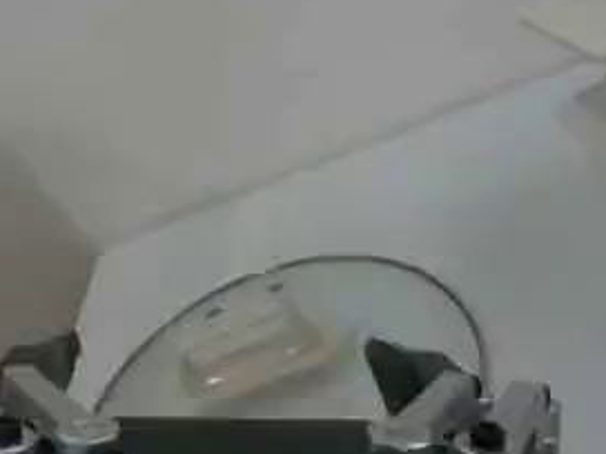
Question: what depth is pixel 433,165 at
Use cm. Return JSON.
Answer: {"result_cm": 67.2}

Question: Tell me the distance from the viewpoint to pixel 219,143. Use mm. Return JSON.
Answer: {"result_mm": 760}

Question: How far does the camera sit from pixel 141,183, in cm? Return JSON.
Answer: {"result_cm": 78.1}

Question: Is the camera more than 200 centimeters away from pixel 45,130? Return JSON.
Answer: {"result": false}

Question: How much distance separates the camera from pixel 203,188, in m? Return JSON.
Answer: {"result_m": 0.782}

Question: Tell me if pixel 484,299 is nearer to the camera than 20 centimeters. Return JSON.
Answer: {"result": false}

